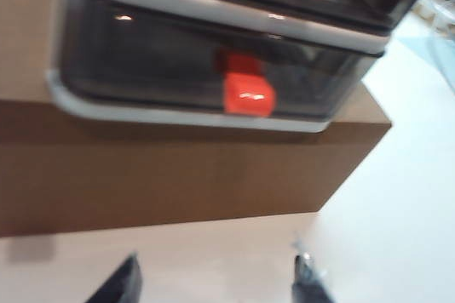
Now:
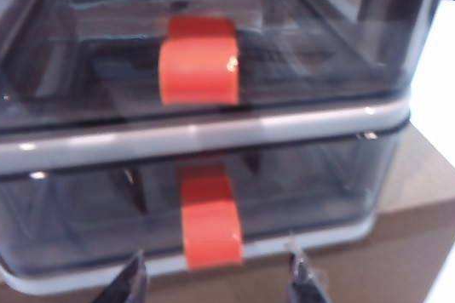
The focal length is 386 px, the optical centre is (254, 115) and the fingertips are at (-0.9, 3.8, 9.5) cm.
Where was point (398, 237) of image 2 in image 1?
[336, 141]
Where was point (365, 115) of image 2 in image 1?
[367, 39]
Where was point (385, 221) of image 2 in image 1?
[332, 128]
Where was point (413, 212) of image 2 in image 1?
[352, 126]
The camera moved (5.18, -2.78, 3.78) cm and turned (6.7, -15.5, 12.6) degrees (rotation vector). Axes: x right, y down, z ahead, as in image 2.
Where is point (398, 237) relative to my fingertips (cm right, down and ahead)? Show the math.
Same point in image 1: (336, 141)
Lens distortion: small
Corrected for the turn = (336, 141) rotated by (-6.7, 15.5, -12.6) degrees = (466, 159)
Disparity in y = 159 - 237 = -78 px
Pixels from centre = 159 - 115 = 44 px
Depth = (focal length * move down - pixels from centre * move ahead) / disparity = (386 * (-2.78) - 44 * 3.78) / (-78) = (-1073.08 - 166.32) / (-78) = -1239.4 / (-78) = 15.9 cm
Right of the camera = (x - centre x) * depth / focal length = (398 - 254) * 15.9 / 386 = 5.9 cm
Down from the camera = (y - centre y) * depth / focal length = (237 - 115) * 15.9 / 386 = 5.0 cm
Offset = (right, down, depth) - fingertips = (5.9, 5.0, 15.9) - (-0.9, 3.8, 9.5) = (6.8, 1.2, 6.4) cm
If I closed now, would that point be between the fingertips? no
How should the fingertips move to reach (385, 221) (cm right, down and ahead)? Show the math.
Same point in image 1: (332, 128)
Lens distortion: small
Corrected for the turn = (332, 128) rotated by (-6.7, 15.5, -12.6) degrees = (457, 145)
Disparity in y = 145 - 221 = -76 px
Pixels from centre = 145 - 115 = 30 px
Depth = (focal length * move down - pixels from centre * move ahead) / disparity = (386 * (-2.78) - 30 * 3.78) / (-76) = (-1073.08 - 113.4) / (-76) = -1186.48 / (-76) = 15.6 cm
Right of the camera = (x - centre x) * depth / focal length = (385 - 254) * 15.6 / 386 = 5.3 cm
Down from the camera = (y - centre y) * depth / focal length = (221 - 115) * 15.6 / 386 = 4.3 cm
Offset = (right, down, depth) - fingertips = (5.3, 4.3, 15.6) - (-0.9, 3.8, 9.5) = (6.2, 0.5, 6.1) cm
If I closed now, would that point be between the fingertips? no
